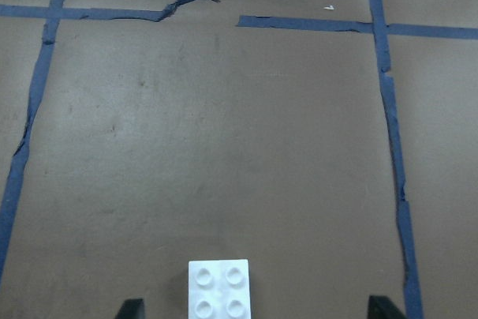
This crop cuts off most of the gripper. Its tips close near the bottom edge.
How far the fingers are from the block near 219,283? 3.3 cm
